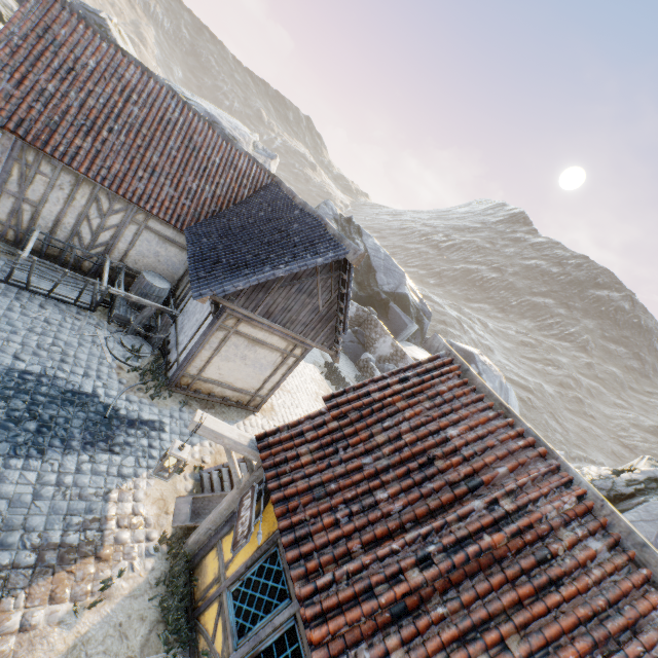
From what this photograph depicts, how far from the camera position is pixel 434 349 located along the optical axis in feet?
20.9

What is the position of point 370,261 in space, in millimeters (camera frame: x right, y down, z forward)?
(3477, -5623, 27469)

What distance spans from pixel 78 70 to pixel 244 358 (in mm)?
9065

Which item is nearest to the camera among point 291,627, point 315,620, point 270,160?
point 315,620

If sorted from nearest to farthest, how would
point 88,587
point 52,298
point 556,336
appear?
point 88,587 < point 52,298 < point 556,336

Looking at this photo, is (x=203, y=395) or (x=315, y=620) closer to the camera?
(x=315, y=620)

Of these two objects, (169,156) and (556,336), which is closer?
(169,156)

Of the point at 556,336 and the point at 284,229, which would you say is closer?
the point at 284,229

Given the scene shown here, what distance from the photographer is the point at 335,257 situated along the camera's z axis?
8000 millimetres

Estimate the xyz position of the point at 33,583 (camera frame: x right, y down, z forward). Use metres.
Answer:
(-4.07, 3.51, 4.54)

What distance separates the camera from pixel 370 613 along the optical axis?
344 cm

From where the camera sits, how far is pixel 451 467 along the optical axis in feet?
15.2

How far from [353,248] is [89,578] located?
25.4ft

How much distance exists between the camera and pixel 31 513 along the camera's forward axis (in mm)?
5090

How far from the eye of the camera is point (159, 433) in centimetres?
775

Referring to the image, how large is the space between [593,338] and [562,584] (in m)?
93.1

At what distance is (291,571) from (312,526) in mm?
520

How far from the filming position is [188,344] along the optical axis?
9109 millimetres

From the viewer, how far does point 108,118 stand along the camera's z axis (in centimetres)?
933

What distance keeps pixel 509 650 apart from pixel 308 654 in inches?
84.4

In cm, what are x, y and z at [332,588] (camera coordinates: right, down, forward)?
(4, 287, 364)

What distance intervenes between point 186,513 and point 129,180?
9038mm

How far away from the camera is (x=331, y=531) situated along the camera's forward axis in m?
4.21
